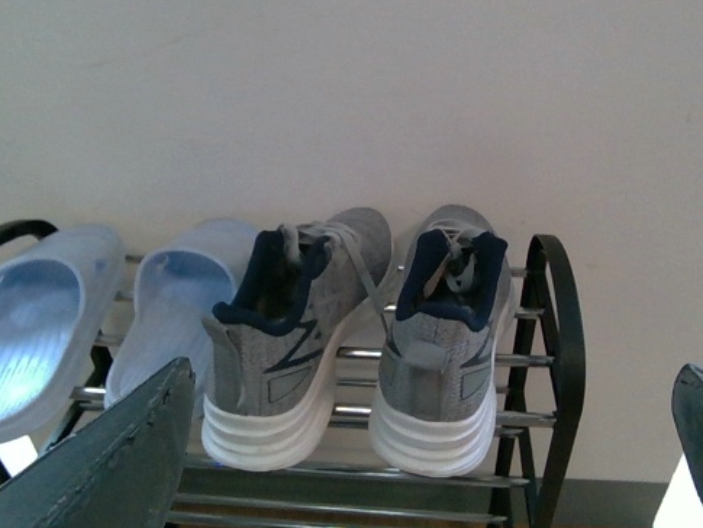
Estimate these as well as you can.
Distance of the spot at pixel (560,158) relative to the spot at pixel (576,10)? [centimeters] 13.2
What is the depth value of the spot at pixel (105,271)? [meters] 0.529
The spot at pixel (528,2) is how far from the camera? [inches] 18.3
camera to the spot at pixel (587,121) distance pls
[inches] 20.2
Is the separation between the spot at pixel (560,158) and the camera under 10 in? no
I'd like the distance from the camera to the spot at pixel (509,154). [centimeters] 53.7
